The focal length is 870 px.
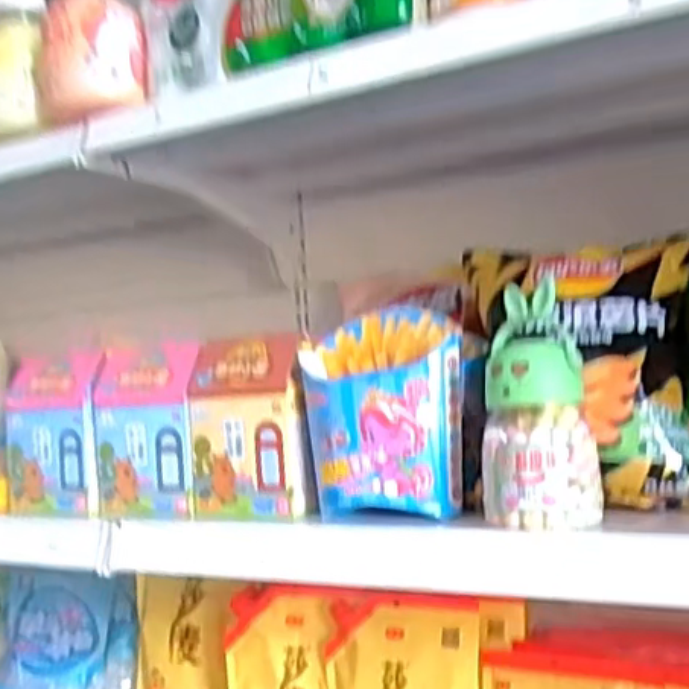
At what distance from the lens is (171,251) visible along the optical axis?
0.97 m

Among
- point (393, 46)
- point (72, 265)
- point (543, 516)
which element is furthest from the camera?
point (72, 265)

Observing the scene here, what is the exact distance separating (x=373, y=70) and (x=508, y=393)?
21.2cm

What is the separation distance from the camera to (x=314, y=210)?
2.974 feet

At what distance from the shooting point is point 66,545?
2.106 feet

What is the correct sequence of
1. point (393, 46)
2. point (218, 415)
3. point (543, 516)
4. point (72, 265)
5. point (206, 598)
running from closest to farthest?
point (543, 516)
point (393, 46)
point (218, 415)
point (206, 598)
point (72, 265)

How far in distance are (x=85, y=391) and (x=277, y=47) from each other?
0.31 metres

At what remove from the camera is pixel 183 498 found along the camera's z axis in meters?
0.64

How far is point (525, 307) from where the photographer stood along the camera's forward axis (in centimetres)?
53.8

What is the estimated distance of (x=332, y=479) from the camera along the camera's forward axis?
57.3cm

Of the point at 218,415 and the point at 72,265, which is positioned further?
the point at 72,265

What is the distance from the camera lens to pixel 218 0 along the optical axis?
60.0cm

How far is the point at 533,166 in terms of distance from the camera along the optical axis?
0.90m

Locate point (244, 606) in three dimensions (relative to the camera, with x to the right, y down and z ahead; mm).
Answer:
(-95, 248, 808)

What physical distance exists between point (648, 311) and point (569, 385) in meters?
0.11

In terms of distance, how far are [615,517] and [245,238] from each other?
1.459ft

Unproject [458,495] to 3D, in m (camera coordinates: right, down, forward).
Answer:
(0.073, 0.097, 0.555)

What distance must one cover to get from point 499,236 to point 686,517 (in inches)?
17.89

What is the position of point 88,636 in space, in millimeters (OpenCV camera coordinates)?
(-278, 318, 920)

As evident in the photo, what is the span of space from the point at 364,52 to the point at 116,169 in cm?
22.8

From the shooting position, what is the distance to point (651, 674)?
0.67 metres

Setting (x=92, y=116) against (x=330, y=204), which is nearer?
(x=92, y=116)

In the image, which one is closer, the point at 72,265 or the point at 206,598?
the point at 206,598
